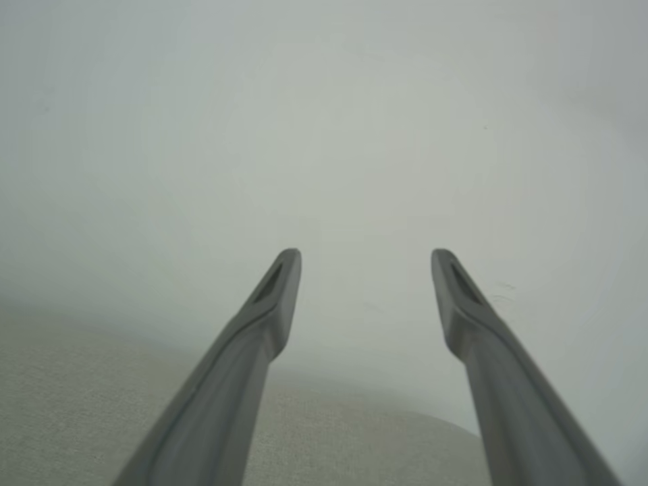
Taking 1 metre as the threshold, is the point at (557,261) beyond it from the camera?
No
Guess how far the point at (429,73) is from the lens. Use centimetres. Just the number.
44
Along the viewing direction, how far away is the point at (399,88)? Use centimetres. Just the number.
45
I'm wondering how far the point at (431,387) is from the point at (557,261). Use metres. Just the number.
0.30
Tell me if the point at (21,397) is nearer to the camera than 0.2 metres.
No
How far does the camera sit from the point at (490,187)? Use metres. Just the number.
0.46
